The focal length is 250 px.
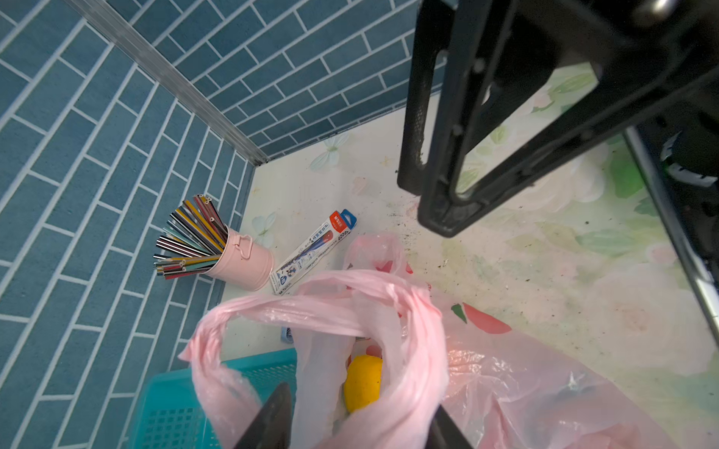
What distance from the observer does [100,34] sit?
1.584 ft

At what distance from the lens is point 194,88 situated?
59.8cm

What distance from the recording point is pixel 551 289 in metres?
0.300

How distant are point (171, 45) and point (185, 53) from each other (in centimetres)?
2.5

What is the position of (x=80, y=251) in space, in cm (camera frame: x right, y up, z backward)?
(-45.1, -4.0, -39.1)

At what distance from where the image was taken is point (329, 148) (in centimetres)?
60.5

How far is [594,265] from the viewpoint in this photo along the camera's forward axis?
0.963 feet

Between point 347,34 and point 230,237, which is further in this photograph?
point 347,34

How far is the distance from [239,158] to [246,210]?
154 millimetres

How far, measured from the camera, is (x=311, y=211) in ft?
1.775

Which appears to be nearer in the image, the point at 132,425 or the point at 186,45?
the point at 132,425

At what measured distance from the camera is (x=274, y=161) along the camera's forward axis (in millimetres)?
688

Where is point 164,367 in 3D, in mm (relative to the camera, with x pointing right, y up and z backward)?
(-379, -259, -459)

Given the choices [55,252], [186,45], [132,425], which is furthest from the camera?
[186,45]

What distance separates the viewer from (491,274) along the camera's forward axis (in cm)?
33.5

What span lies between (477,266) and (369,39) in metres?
0.432

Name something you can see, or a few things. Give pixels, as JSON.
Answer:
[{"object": "yellow fruit", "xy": [363, 382]}, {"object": "loose knot", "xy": [409, 303]}]

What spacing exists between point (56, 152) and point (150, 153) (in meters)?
0.136
